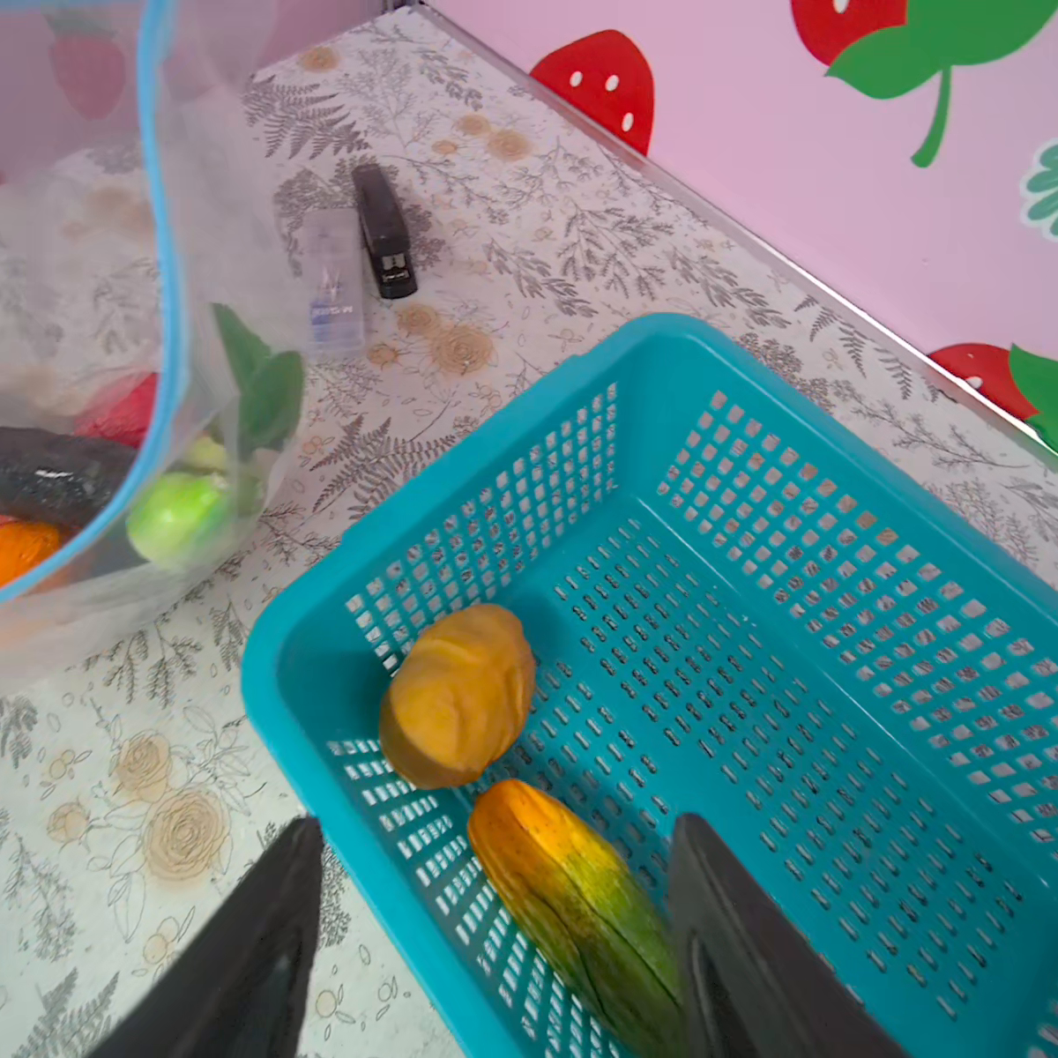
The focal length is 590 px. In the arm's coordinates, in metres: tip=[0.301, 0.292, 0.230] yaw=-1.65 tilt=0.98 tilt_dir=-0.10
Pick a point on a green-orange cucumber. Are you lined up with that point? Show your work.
Green-orange cucumber: at (575, 902)
Spot straight below the gripper: (476, 866)
Gap right in the picture ~ 0.040 m
Gap up in the picture ~ -0.013 m
Picture right, in the arm's axes = (cos(yaw), sin(yaw)) = (cos(-1.65), sin(-1.65)) = (-0.079, -0.997)
Picture up, in the arm's axes = (-sin(yaw), cos(yaw)) = (0.997, -0.079)
Move = gap right * picture right + gap up * picture up = 0.040 * (-0.079, -0.997) + (-0.013) * (0.997, -0.079) = (-0.016, -0.039) m
New position = tip + move = (0.301, 0.292) + (-0.016, -0.039) = (0.285, 0.253) m
Length of the move = sqrt((-0.016)**2 + (-0.039)**2) = 0.042 m
Lined up (within 0.02 m)? 0.042 >= 0.02, so no
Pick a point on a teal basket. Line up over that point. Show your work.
Teal basket: at (851, 567)
Spot straight below the gripper: (476, 866)
Gap right in the picture ~ 0.186 m
Gap up in the picture ~ 0.120 m
Picture right, in the arm's axes = (cos(yaw), sin(yaw)) = (cos(-1.65), sin(-1.65)) = (-0.079, -0.997)
Picture up, in the arm's axes = (-sin(yaw), cos(yaw)) = (0.997, -0.079)
Move = gap right * picture right + gap up * picture up = 0.186 * (-0.079, -0.997) + 0.120 * (0.997, -0.079) = (0.105, -0.195) m
New position = tip + move = (0.301, 0.292) + (0.105, -0.195) = (0.406, 0.097) m
Length of the move = sqrt(0.105**2 + (-0.195)**2) = 0.221 m
Lined up to begin with (within 0.02 m)? 0.221 >= 0.02, so no
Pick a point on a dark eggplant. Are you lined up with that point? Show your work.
Dark eggplant: at (35, 473)
Spot straight below the gripper: (476, 866)
Gap right in the picture ~ -0.196 m
Gap up in the picture ~ 0.142 m
Picture right, in the arm's axes = (cos(yaw), sin(yaw)) = (cos(-1.65), sin(-1.65)) = (-0.079, -0.997)
Picture up, in the arm's axes = (-sin(yaw), cos(yaw)) = (0.997, -0.079)
Move = gap right * picture right + gap up * picture up = -0.196 * (-0.079, -0.997) + 0.142 * (0.997, -0.079) = (0.157, 0.184) m
New position = tip + move = (0.301, 0.292) + (0.157, 0.184) = (0.458, 0.476) m
Length of the move = sqrt(0.157**2 + 0.184**2) = 0.242 m
Lined up (within 0.02 m)? 0.242 >= 0.02, so no
